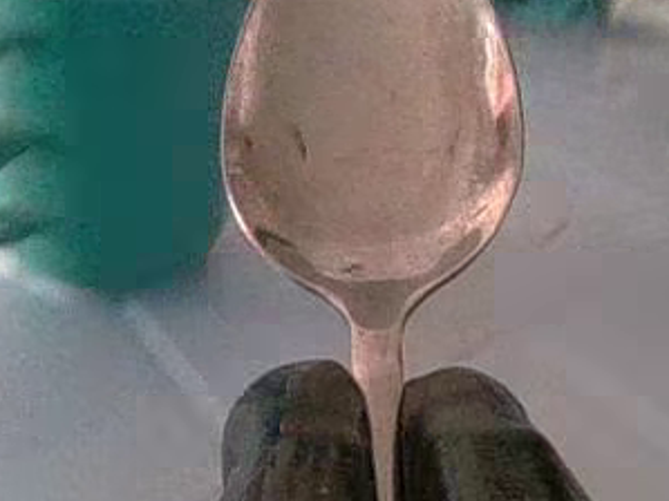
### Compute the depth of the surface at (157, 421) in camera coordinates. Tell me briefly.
It's roughly 8.7 inches from the lens.

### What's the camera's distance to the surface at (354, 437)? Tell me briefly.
The surface at (354, 437) sits about 3.1 inches away.

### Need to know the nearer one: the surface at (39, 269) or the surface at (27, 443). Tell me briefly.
The surface at (27, 443) is nearer.

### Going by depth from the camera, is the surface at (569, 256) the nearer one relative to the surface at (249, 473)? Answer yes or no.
No.

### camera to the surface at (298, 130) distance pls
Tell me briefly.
5.0 inches from the camera.

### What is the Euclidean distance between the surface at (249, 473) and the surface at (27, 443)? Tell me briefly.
5.9 inches or so.

